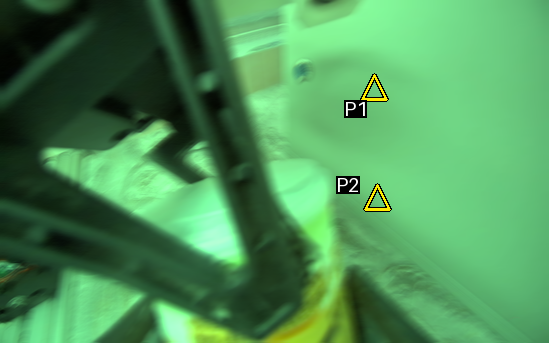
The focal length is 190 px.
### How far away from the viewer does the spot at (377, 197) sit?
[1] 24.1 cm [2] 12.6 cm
[1]

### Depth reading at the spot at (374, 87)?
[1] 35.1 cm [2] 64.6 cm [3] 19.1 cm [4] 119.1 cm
[3]

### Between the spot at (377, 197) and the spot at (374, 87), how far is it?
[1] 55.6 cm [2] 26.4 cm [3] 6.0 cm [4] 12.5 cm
[4]

